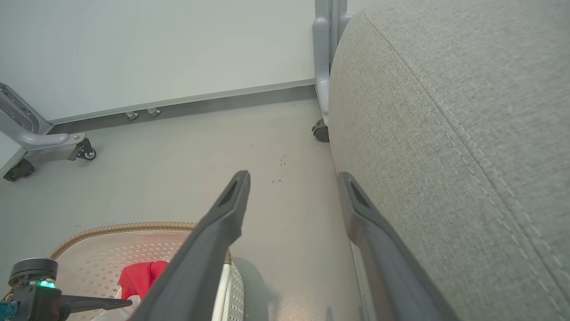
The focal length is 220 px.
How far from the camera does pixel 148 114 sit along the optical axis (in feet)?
2.602

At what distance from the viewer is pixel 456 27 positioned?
176 mm

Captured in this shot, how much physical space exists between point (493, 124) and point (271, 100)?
2.166 feet

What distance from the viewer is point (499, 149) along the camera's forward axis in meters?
0.112

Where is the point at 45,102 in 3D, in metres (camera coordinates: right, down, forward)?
(-0.771, -0.188, 0.667)

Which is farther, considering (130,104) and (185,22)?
(130,104)

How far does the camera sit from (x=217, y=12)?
0.514 meters

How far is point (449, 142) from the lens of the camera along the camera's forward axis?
0.434ft

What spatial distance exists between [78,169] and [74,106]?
212mm

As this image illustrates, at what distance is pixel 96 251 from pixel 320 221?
0.389 meters

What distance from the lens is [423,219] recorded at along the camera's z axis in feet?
0.441

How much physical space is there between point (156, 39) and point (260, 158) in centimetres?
40.6

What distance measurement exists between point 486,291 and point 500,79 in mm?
123

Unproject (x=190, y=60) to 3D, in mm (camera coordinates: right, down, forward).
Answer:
(-259, -274, 598)

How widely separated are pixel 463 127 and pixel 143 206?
0.621 meters

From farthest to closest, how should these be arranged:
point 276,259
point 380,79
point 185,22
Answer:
1. point 185,22
2. point 276,259
3. point 380,79

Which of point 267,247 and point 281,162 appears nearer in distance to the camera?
point 267,247

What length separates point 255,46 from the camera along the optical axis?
1.899ft

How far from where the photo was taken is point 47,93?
2.115 feet

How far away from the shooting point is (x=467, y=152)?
122 mm

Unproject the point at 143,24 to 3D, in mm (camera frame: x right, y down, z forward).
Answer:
(-347, -335, 524)

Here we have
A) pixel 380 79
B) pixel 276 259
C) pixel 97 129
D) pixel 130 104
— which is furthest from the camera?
pixel 97 129

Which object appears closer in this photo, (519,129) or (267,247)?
(519,129)
